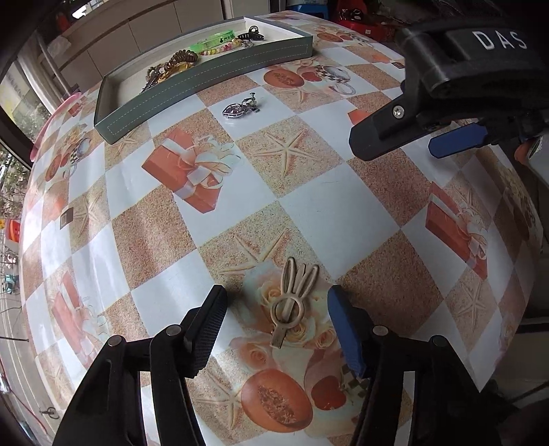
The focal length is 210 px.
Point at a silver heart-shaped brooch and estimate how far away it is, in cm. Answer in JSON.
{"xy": [240, 107], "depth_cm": 16.8}
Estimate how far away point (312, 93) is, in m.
0.183
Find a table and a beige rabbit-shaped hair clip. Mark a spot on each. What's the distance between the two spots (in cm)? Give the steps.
Table: at (308, 202), depth: about 14.2 cm
Beige rabbit-shaped hair clip: at (292, 302), depth: about 11.9 cm
Difference in the image plane: about 6.3 cm
Depth difference = 14.2 - 11.9 = 2.3 cm
Total distance = sqrt(difference in the image plane^2 + depth difference^2) = sqrt(6.3^2 + 2.3^2) = 6.7 cm
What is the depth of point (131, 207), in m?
0.144
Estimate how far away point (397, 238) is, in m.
0.132
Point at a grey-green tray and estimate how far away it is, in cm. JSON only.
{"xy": [206, 80], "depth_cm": 18.2}
